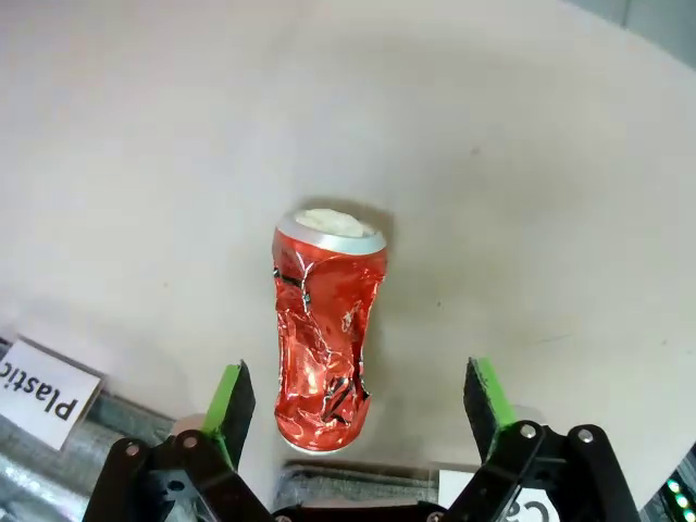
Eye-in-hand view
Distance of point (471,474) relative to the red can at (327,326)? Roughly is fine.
about 18 centimeters

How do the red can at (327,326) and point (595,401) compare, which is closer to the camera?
the red can at (327,326)

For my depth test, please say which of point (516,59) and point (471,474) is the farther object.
point (471,474)

